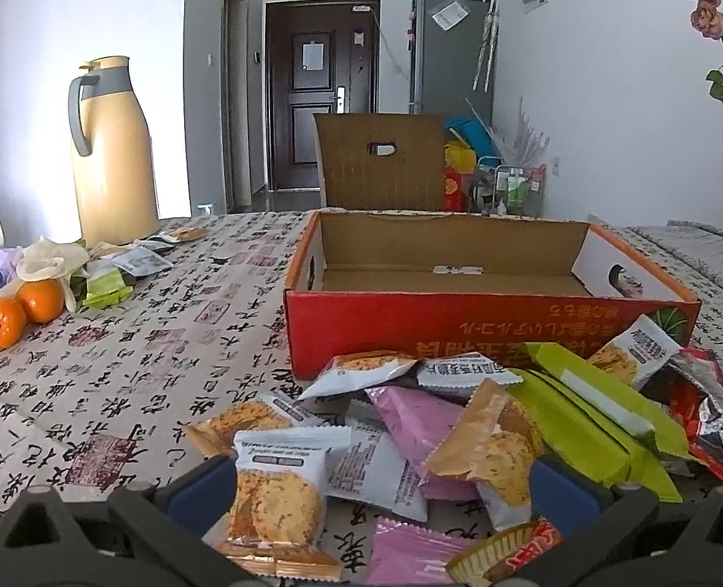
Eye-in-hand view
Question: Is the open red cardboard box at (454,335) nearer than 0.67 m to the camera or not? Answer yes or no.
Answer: yes

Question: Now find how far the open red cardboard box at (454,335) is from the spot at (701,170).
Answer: 1.116 m

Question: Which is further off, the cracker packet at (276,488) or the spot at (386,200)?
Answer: the spot at (386,200)

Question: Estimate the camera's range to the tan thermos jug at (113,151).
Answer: 0.609 m

